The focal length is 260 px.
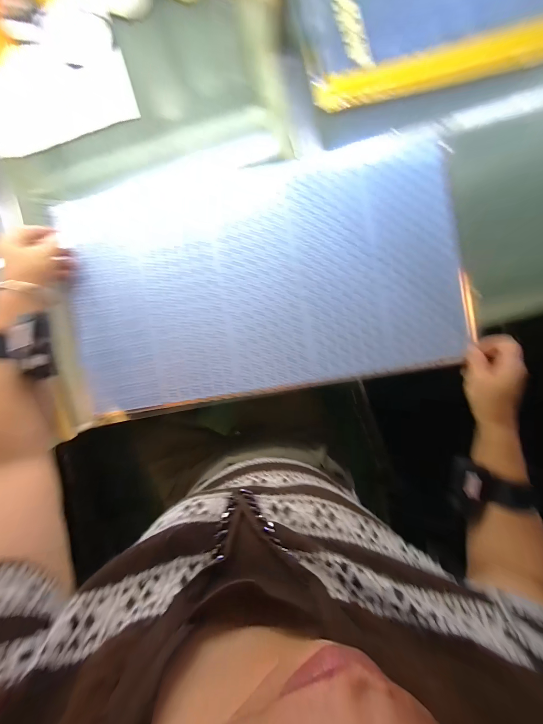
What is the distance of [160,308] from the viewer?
1.381ft

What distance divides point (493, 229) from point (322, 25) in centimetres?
47.7

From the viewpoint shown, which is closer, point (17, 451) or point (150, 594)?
point (150, 594)

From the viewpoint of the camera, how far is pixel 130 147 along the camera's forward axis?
424mm

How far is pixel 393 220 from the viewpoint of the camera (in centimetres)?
39.6

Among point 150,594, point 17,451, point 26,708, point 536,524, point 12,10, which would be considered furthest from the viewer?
point 12,10

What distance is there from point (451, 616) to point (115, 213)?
0.646m

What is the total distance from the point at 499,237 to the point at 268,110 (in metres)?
0.510

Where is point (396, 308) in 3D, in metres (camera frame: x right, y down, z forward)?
(0.196, -0.084, 0.410)

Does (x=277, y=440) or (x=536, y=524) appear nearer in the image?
(x=536, y=524)

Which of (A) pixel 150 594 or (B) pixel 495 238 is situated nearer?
(A) pixel 150 594

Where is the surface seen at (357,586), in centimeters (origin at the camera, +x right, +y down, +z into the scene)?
(6.3, 16.5, 19.1)

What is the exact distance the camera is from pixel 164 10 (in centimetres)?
44.1

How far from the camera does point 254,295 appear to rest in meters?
0.414

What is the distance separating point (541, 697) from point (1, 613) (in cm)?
32.8

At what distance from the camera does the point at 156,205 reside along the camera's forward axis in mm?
464

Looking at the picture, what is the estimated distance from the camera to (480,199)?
0.566m

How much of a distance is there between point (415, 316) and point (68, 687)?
498mm

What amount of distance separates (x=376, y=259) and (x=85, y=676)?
504 millimetres

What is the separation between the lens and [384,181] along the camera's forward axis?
1.284ft

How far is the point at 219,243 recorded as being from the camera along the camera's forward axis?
413 millimetres

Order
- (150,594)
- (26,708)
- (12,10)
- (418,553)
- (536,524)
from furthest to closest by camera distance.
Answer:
(12,10), (536,524), (418,553), (150,594), (26,708)

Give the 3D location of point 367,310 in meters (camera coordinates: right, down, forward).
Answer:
(0.150, -0.080, 0.409)
